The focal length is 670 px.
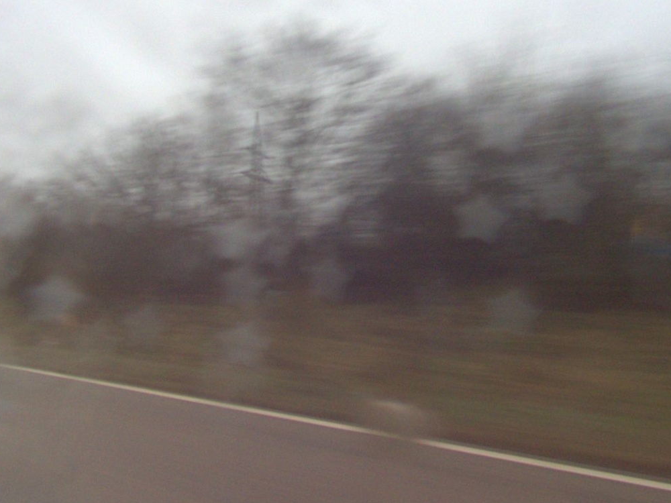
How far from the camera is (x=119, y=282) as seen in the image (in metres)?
16.5

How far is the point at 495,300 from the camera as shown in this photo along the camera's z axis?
997 centimetres

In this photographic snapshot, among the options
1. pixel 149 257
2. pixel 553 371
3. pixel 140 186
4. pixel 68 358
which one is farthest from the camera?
pixel 140 186

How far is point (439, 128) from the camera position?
38.8 ft

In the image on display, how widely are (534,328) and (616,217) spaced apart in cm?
213

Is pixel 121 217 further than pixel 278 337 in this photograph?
Yes

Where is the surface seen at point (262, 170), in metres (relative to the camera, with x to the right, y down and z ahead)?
(-1.98, -2.10, 17.85)

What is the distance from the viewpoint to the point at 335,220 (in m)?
12.7

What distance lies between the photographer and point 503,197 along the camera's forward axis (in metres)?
11.5

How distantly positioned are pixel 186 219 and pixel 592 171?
1010 centimetres

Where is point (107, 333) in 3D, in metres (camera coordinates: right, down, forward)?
(-4.77, 1.67, 13.62)

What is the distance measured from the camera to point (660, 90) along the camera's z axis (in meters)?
10.5

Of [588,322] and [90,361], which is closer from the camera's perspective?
[588,322]

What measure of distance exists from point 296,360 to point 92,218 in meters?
10.2

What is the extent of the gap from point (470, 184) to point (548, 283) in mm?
2521

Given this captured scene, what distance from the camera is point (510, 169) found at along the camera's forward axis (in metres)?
11.7

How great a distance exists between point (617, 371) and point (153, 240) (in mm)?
10816

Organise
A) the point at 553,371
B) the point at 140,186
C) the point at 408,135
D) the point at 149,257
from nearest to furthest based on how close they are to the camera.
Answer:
the point at 553,371 → the point at 408,135 → the point at 149,257 → the point at 140,186

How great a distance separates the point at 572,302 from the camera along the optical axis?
9.43 metres

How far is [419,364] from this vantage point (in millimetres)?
9161

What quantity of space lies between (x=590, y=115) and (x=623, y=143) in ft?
2.17

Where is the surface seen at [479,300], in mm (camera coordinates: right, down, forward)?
(2124, 714, 10165)

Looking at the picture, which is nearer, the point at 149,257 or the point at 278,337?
the point at 278,337
